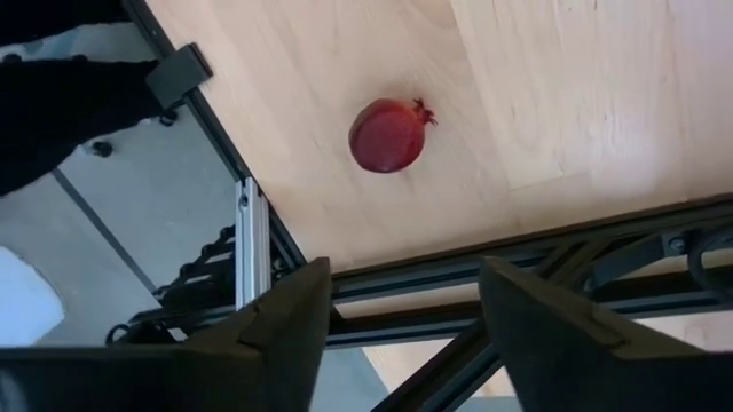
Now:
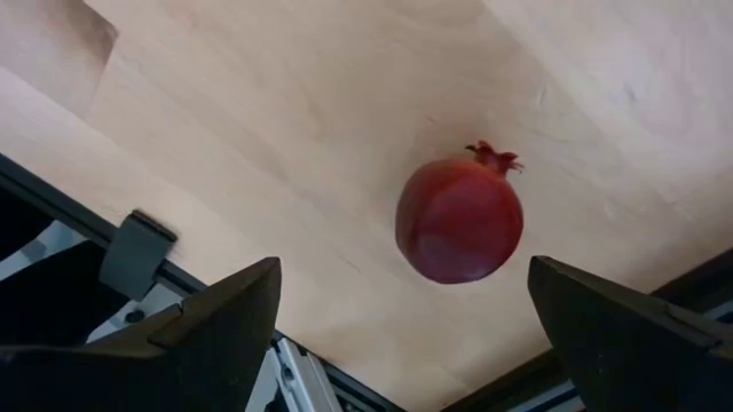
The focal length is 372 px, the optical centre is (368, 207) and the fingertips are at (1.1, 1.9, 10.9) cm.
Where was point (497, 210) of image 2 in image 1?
[408, 135]
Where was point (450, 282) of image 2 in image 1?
[367, 168]
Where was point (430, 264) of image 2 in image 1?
[360, 151]
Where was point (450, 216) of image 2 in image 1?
[381, 127]
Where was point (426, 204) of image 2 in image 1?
[372, 116]
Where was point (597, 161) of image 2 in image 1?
[482, 144]
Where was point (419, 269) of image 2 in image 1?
[353, 153]
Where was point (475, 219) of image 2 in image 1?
[395, 135]
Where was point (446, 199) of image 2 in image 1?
[383, 117]
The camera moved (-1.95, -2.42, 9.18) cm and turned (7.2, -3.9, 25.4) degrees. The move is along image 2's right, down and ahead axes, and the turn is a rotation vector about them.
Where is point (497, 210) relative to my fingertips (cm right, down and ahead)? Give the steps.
In image 1: (408, 135)
Lens distortion: small
Corrected for the turn = (408, 135) rotated by (-7.2, 3.9, -25.4) degrees = (408, 165)
Disparity in x = 408 - 497 = -89 px
Pixels from centre = 408 - 368 = 40 px
Depth = (focal length * move right - pixels from centre * move ahead) / disparity = (372 * (-1.95) - 40 * 9.18) / (-89) = (-725.4 - 367.2) / (-89) = -1092.6 / (-89) = 12.3 cm
Right of the camera = (x - centre x) * depth / focal length = (497 - 368) * 12.3 / 372 = 4.3 cm
Down from the camera = (y - centre y) * depth / focal length = (210 - 207) * 12.3 / 372 = 0.1 cm
From the fingertips = (right, down, depth) - fingertips = (4.3, 0.1, 12.3) - (1.1, 1.9, 10.9) = (3.2, -1.8, 1.4) cm
Between the fingers? no
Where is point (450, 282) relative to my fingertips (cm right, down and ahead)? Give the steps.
In image 1: (367, 168)
Lens distortion: small
Corrected for the turn = (367, 168) rotated by (-7.2, 3.9, -25.4) degrees = (385, 212)
Disparity in y = 212 - 282 = -70 px
Pixels from centre = 212 - 207 = 5 px
Depth = (focal length * move down - pixels from centre * move ahead) / disparity = (372 * (-2.42) - 5 * 9.18) / (-70) = (-900.24 - 45.9) / (-70) = -946.14 / (-70) = 13.5 cm
Right of the camera = (x - centre x) * depth / focal length = (450 - 368) * 13.5 / 372 = 3.0 cm
Down from the camera = (y - centre y) * depth / focal length = (282 - 207) * 13.5 / 372 = 2.7 cm
From the fingertips = (right, down, depth) - fingertips = (3.0, 2.7, 13.5) - (1.1, 1.9, 10.9) = (1.9, 0.8, 2.6) cm
Between the fingers? no
